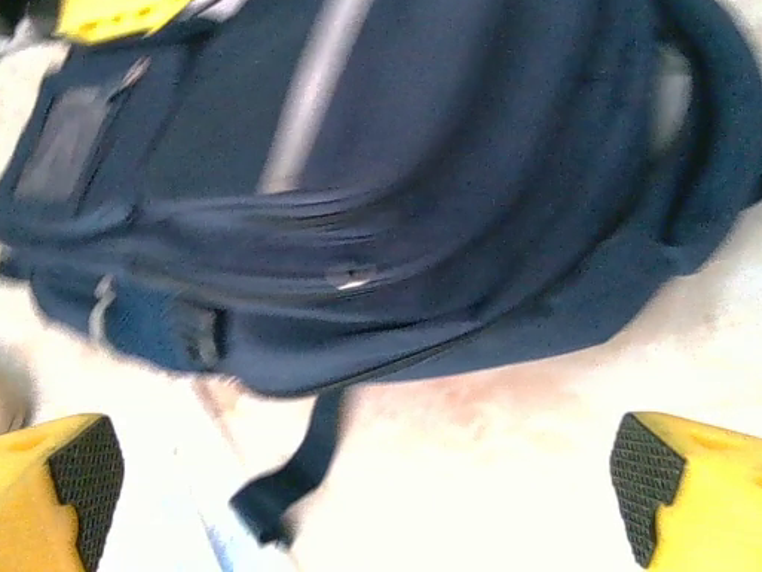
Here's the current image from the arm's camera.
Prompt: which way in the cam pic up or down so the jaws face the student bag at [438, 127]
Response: up

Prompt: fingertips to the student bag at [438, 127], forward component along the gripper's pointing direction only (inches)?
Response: ~5.1 in

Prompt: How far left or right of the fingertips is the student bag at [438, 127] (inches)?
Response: 1.0 in to the right

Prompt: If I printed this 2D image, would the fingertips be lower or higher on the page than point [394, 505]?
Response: higher

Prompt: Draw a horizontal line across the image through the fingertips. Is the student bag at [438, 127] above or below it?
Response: above

